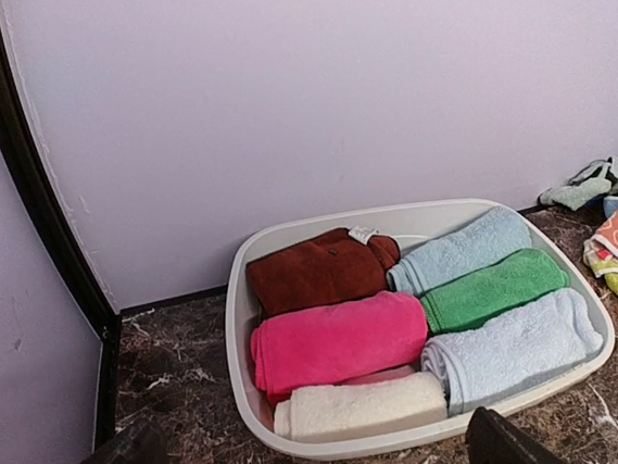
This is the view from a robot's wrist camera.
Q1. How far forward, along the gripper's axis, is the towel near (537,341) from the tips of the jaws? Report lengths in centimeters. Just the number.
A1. 14.8

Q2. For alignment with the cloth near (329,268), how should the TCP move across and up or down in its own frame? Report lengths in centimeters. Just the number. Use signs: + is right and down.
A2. [1.7, 9.4]

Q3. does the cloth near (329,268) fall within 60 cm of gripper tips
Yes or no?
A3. Yes

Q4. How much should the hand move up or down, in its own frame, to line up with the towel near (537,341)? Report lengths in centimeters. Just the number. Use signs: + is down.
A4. 9.7

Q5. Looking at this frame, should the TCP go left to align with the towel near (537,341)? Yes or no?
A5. No

